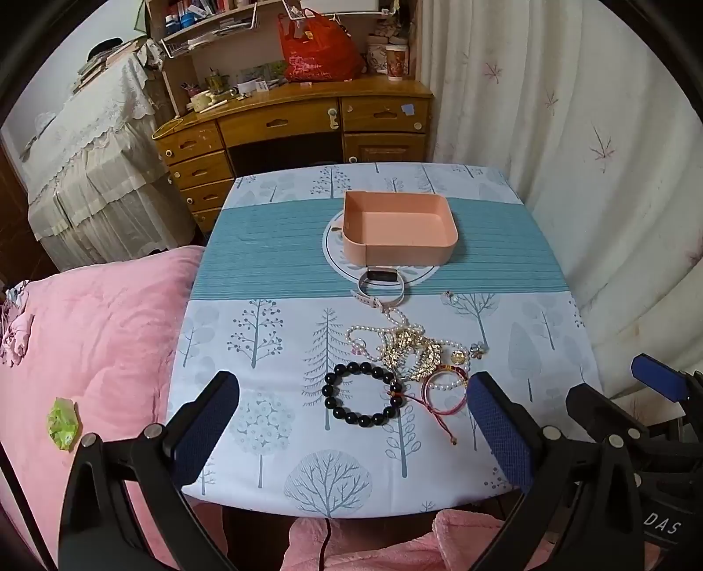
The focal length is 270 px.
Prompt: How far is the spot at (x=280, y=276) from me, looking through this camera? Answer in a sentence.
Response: From the viewpoint of this photo, the spot at (x=280, y=276) is 40.7 cm away.

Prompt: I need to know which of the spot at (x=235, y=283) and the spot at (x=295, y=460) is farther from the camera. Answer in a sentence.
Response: Of the spot at (x=235, y=283) and the spot at (x=295, y=460), the one sitting further away is the spot at (x=235, y=283).

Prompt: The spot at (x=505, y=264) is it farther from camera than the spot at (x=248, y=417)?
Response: yep

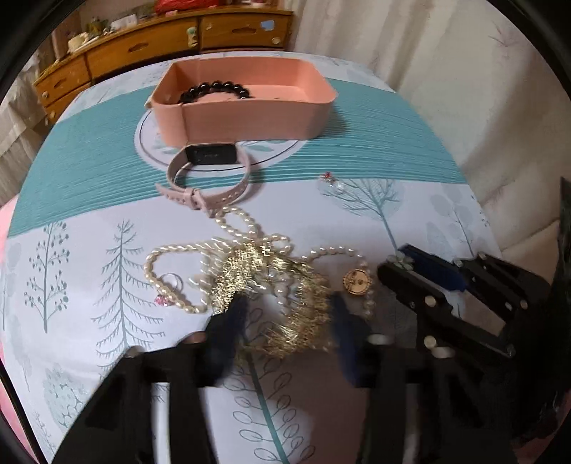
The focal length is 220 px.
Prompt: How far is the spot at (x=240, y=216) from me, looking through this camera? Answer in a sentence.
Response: From the viewpoint of this photo, the spot at (x=240, y=216) is 15.5 cm away.

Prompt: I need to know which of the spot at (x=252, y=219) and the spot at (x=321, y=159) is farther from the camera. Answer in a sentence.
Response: Of the spot at (x=252, y=219) and the spot at (x=321, y=159), the one sitting further away is the spot at (x=321, y=159).

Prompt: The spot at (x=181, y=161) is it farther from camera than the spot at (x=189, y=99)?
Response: nope

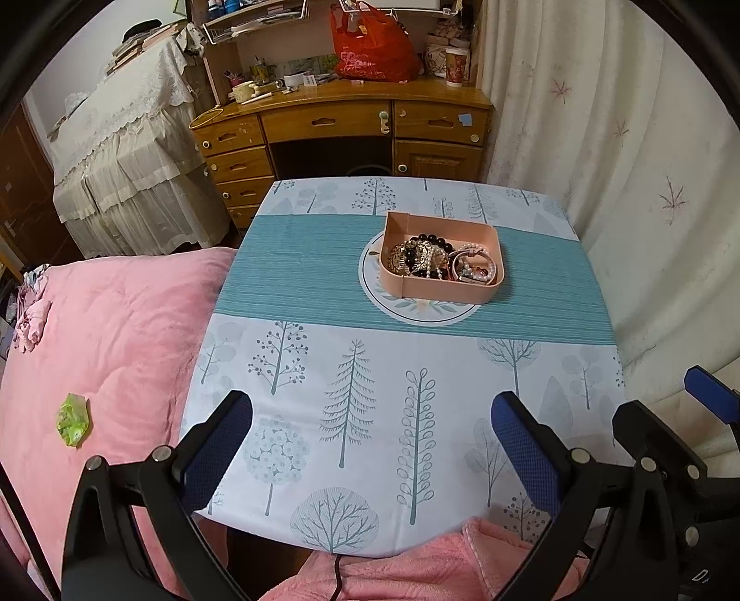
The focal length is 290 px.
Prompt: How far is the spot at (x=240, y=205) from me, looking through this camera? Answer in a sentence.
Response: From the viewpoint of this photo, the spot at (x=240, y=205) is 120.2 cm away.

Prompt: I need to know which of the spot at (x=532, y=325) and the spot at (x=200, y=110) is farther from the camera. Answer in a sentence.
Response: Of the spot at (x=532, y=325) and the spot at (x=200, y=110), the one sitting further away is the spot at (x=200, y=110).

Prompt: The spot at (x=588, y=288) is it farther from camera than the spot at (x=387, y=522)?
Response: yep

